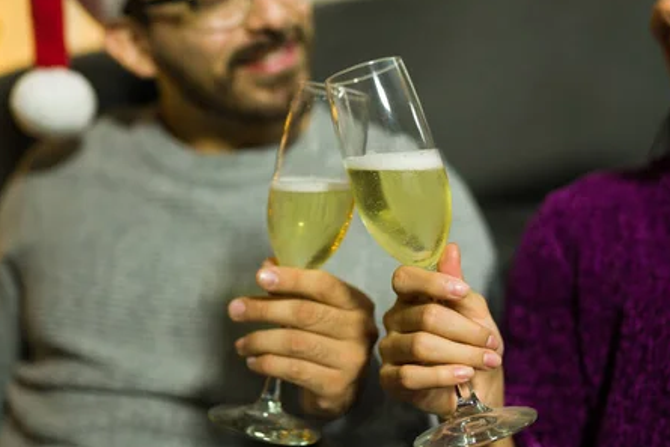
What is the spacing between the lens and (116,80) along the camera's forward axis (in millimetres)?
1763

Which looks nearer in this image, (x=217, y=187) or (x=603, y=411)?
(x=603, y=411)

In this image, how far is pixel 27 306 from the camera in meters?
1.46

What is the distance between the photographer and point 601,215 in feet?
3.84

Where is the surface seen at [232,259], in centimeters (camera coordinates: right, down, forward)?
(-16, 6, 135)

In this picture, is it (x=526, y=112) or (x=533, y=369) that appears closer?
(x=533, y=369)

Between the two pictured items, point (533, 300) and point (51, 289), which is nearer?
point (533, 300)

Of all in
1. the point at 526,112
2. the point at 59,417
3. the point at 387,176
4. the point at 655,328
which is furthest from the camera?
the point at 526,112

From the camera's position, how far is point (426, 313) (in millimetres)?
829

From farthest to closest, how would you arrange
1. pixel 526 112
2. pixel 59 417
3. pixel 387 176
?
pixel 526 112, pixel 59 417, pixel 387 176

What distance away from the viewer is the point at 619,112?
1.61m

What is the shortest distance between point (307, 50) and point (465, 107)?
0.38 meters

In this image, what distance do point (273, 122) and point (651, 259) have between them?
0.63m

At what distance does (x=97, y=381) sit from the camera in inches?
53.3

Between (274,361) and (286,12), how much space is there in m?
0.65

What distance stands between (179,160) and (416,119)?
27.8 inches

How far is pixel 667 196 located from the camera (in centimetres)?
114

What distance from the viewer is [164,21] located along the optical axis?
1.47 meters

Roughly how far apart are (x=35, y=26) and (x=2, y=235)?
1.23ft

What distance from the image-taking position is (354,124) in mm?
871

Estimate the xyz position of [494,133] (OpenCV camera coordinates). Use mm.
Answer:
(304, -172, 1661)

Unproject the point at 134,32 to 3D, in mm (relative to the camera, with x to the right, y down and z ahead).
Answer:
(-362, -345, 1572)

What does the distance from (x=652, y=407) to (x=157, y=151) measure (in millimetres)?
892
